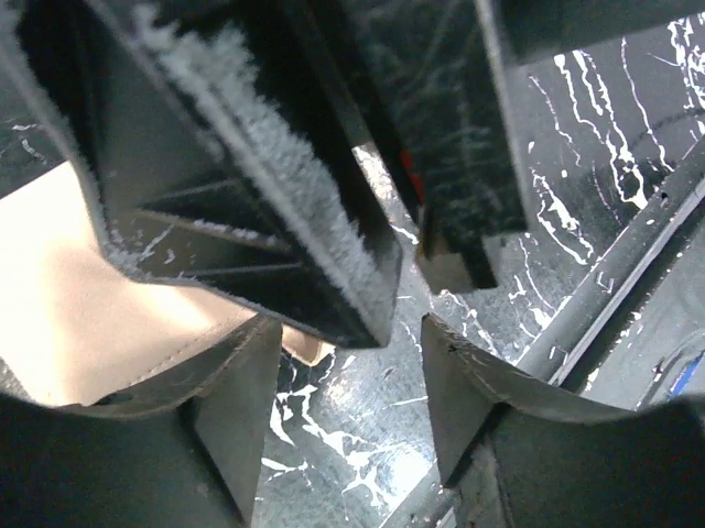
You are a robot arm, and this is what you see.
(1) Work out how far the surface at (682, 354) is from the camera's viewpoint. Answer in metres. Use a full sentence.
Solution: The distance between the lens and the surface at (682, 354) is 0.266 m.
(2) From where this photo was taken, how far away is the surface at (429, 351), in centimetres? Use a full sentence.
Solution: The distance from the camera to the surface at (429, 351) is 13.4 cm.
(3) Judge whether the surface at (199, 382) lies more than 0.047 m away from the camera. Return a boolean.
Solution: true
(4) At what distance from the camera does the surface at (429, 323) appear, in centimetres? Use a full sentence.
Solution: The surface at (429, 323) is at a depth of 13.6 cm.
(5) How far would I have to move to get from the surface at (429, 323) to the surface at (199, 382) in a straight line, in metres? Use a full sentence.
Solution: In the real scene, the surface at (429, 323) and the surface at (199, 382) are separated by 0.074 m, point to point.
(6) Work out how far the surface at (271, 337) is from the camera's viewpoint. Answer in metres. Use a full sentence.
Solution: The surface at (271, 337) sits 0.134 m from the camera.
